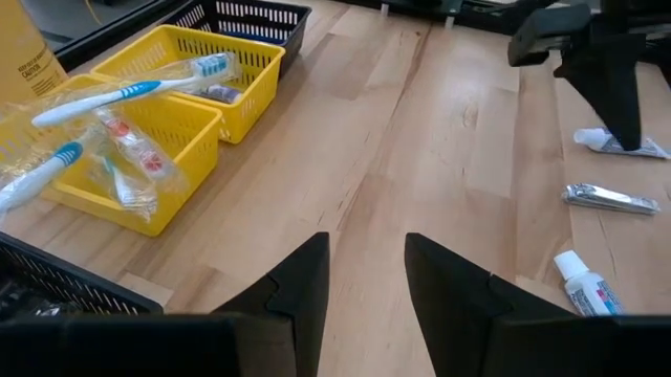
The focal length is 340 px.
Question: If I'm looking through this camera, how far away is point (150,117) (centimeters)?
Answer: 31.0 cm

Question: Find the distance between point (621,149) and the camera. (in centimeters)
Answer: 35.1 cm

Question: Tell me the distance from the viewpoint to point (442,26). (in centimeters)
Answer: 54.3 cm

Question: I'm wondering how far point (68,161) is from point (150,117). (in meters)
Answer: 0.084 m

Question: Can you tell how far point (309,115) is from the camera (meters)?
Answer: 0.376 m

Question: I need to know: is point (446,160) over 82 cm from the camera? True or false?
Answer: False

